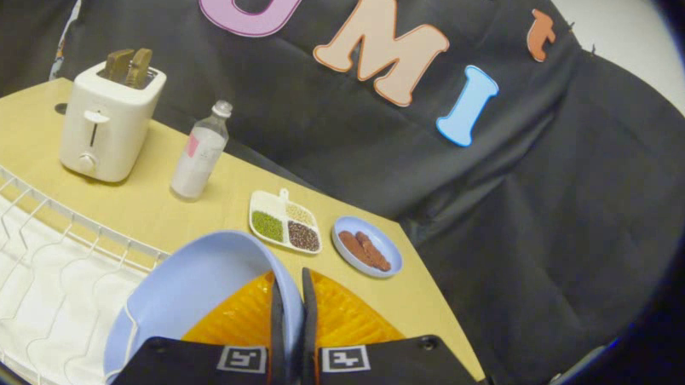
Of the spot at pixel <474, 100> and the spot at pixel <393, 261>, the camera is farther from the spot at pixel <474, 100>.
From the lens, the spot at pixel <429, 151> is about 0.871m away.
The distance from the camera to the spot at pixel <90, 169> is 0.292m.
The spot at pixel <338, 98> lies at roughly 0.727m from the camera.
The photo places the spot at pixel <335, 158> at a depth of 0.828m.
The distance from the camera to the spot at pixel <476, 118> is 0.845m.
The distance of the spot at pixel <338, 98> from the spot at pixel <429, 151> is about 0.359m.
